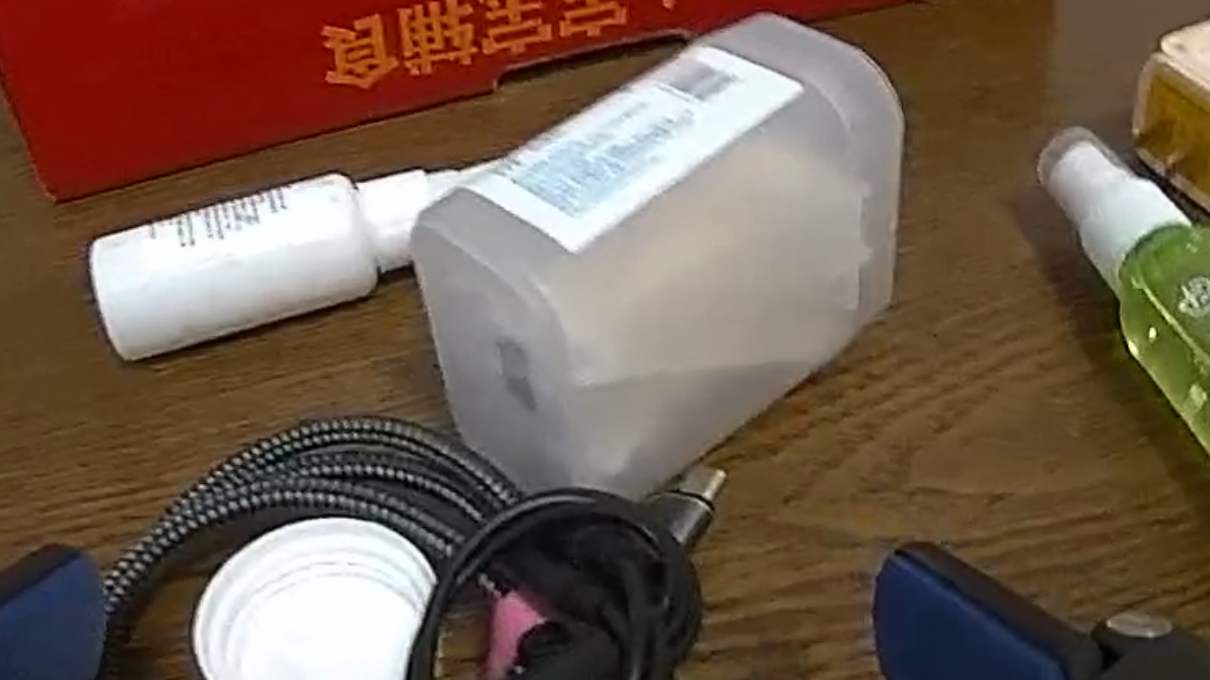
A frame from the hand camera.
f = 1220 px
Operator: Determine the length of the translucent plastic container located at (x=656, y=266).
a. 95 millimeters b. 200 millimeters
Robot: a
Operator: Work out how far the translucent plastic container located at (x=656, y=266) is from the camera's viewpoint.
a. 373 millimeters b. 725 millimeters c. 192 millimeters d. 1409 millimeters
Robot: c
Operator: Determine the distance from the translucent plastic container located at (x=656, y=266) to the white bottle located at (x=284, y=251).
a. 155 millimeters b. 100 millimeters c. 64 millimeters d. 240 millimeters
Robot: b
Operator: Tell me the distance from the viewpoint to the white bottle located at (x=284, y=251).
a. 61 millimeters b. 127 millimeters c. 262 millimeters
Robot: c
